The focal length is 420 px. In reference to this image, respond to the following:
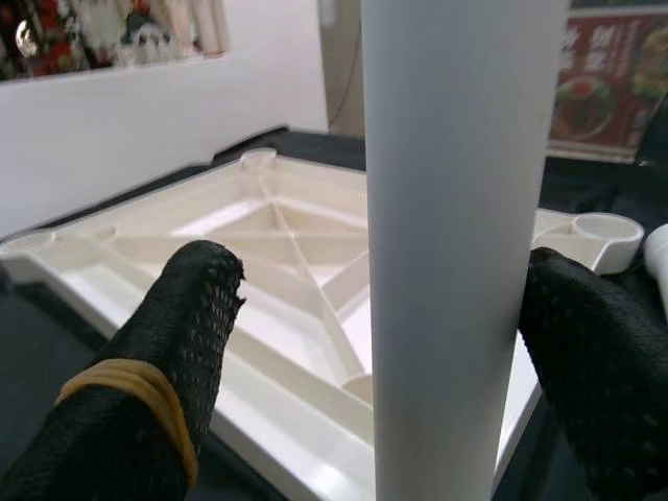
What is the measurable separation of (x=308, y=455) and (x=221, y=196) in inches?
15.46

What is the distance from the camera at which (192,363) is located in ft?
0.22

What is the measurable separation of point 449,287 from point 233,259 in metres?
0.05

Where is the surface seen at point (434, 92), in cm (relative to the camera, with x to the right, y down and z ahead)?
(1.5, -2.3, 6.5)

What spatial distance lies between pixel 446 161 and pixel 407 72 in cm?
1.5

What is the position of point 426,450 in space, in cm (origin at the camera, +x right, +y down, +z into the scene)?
(1.9, 4.4, 9.1)

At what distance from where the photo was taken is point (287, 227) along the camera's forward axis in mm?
487

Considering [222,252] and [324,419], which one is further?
[324,419]

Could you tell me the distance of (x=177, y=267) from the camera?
0.08 metres

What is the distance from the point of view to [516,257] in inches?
3.05

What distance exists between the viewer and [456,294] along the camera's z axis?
7.7cm

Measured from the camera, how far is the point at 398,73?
0.07 m

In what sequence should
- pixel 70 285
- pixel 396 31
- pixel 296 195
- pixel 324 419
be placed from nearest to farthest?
pixel 396 31
pixel 324 419
pixel 70 285
pixel 296 195

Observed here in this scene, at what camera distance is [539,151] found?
0.07m

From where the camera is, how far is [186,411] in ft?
0.21

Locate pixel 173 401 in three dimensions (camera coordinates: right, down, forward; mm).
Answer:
(-24, 23, 61)

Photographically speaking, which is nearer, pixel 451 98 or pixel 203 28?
pixel 451 98

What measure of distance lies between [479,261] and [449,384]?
0.089 feet

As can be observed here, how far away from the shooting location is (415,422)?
8.9 centimetres

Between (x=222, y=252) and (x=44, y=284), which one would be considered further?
(x=44, y=284)

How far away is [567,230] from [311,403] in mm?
309

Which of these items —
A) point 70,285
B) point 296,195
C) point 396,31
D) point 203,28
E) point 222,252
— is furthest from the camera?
point 203,28

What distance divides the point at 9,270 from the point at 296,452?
390 mm
